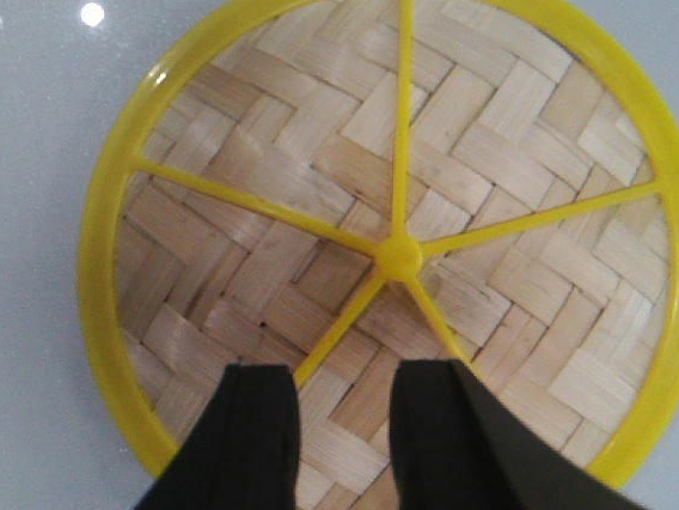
### Where along the depth axis is the spot at 2,1, counting from the camera, in cm?
That's 22.9 centimeters.

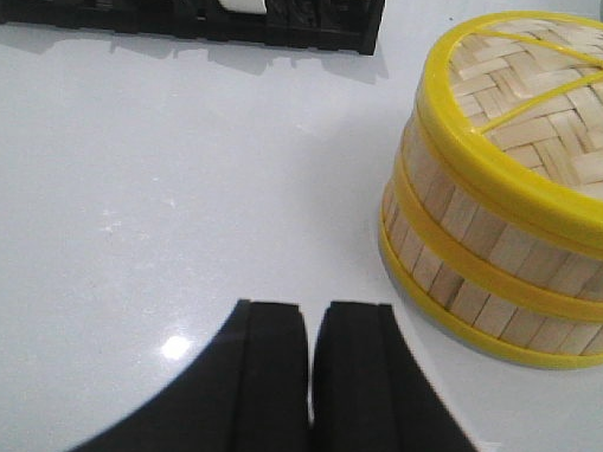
### Where along the depth axis is the spot at 506,363, counting from the camera, in cm?
That's 38.9 centimeters.

